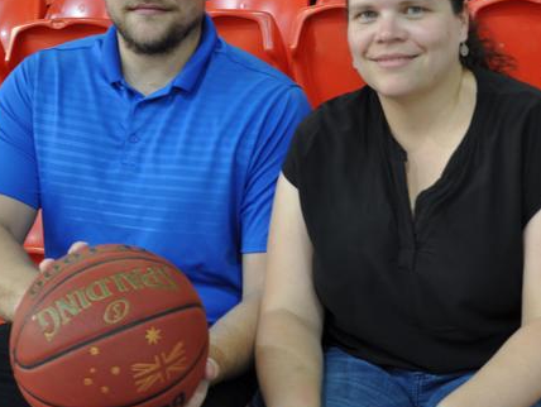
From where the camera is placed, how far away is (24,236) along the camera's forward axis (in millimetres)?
1865

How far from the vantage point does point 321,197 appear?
1.48 metres

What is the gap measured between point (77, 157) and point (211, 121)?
0.27 metres

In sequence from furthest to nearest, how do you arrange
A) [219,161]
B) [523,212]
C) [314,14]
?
[314,14] > [219,161] > [523,212]

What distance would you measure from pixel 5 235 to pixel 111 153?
0.25 m

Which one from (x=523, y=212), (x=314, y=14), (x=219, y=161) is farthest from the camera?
(x=314, y=14)

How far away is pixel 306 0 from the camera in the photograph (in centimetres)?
324

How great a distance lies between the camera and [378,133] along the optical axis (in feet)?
4.94

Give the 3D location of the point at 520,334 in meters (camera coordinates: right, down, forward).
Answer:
(0.36, 0.19, 1.32)

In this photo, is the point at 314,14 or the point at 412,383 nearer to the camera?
the point at 412,383

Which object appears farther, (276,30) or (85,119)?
(276,30)

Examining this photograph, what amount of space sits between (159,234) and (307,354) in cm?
41

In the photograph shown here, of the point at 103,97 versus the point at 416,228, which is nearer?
the point at 416,228

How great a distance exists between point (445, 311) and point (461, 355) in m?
0.08

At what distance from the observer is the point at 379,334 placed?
57.7 inches

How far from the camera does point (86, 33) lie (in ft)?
9.34

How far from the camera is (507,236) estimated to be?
1.37m

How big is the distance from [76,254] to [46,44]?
177 cm

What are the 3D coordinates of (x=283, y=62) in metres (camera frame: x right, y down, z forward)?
(0.04, -0.43, 2.76)

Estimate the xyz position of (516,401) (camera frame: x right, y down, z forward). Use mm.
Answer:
(341, 275, 1258)

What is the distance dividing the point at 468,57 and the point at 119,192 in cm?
69

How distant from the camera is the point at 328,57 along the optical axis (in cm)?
269

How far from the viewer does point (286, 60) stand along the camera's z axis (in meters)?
2.78
